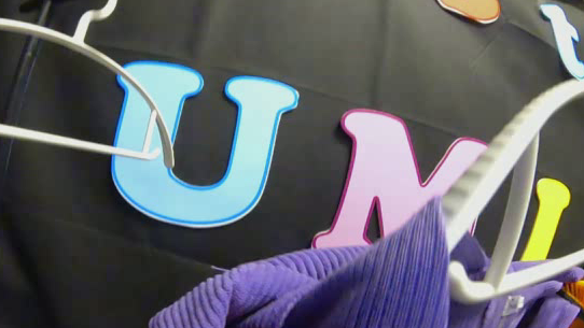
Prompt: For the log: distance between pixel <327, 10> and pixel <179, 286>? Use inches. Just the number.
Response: 26.4

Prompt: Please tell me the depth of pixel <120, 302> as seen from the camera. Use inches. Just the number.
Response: 21.4

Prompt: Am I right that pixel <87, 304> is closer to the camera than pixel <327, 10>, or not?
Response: Yes

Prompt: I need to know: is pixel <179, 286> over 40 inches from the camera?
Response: No

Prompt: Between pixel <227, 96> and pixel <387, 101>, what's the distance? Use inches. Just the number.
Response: 11.7

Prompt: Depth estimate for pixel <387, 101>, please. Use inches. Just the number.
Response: 24.8

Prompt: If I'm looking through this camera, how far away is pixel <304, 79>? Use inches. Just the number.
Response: 24.3

